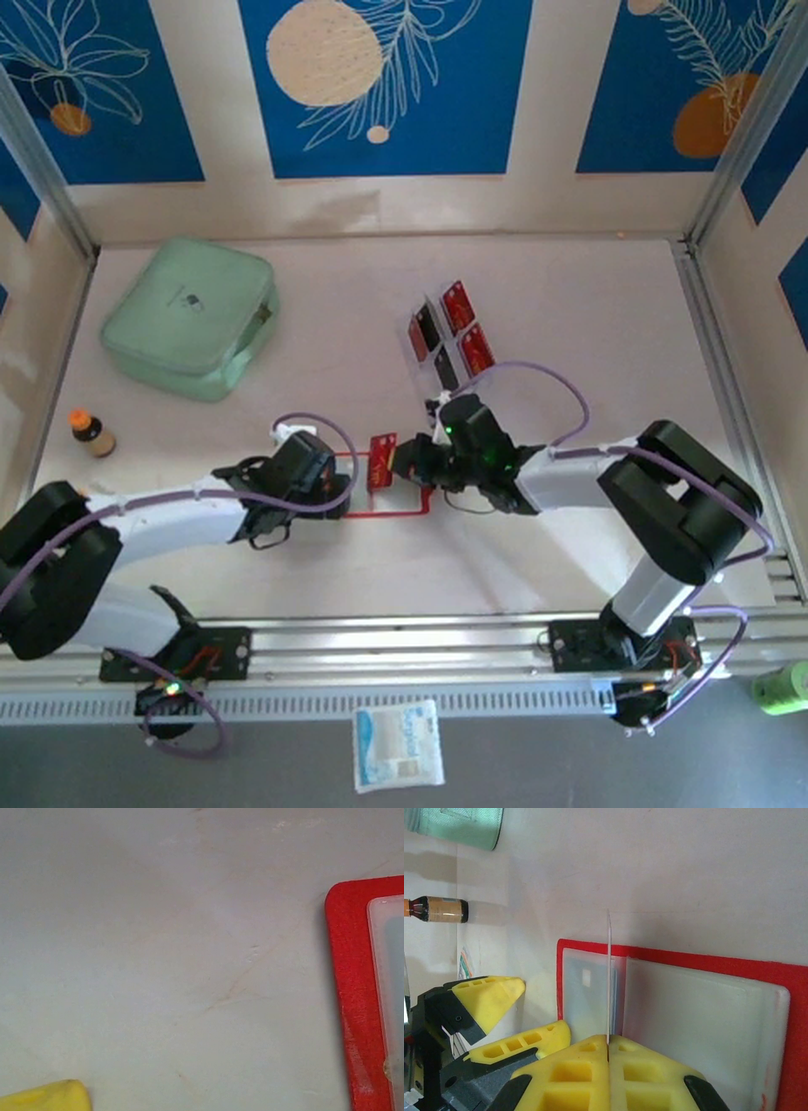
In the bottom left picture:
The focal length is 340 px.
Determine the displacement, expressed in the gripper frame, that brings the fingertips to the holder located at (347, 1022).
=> That's 2.5 centimeters to the right, 1.6 centimeters up and 1.3 centimeters forward.
